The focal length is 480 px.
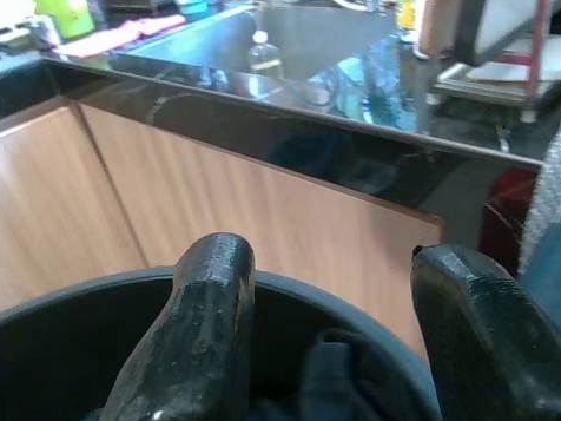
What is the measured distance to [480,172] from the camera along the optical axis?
455 mm

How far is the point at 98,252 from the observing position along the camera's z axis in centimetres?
124.8

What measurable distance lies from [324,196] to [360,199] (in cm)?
6.4

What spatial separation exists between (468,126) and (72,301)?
0.397 metres

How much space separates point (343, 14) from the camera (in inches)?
38.43

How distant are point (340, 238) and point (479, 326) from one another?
60.2 centimetres

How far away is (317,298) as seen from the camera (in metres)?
0.218

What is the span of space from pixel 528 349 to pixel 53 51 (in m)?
1.232

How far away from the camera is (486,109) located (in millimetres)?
501

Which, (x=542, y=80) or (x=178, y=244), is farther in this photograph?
(x=178, y=244)

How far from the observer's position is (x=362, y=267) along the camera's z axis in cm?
66.4

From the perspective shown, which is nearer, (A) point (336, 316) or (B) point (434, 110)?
(A) point (336, 316)

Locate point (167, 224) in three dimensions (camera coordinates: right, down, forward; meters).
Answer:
(-0.234, 0.030, 1.008)

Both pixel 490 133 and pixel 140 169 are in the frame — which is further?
pixel 140 169

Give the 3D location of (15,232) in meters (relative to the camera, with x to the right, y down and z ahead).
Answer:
(-0.613, 0.052, 1.122)

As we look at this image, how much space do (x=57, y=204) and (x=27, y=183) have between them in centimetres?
8.8

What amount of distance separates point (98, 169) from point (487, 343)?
121.9 cm

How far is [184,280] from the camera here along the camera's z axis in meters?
0.078

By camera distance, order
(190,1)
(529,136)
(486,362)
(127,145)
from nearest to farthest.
(486,362) < (529,136) < (127,145) < (190,1)

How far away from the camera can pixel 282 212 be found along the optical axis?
0.734 metres

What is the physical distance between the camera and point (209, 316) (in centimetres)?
6.7

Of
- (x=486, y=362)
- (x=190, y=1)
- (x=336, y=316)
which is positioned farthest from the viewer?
(x=190, y=1)

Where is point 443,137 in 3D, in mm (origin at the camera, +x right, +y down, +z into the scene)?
(163, -73, 474)
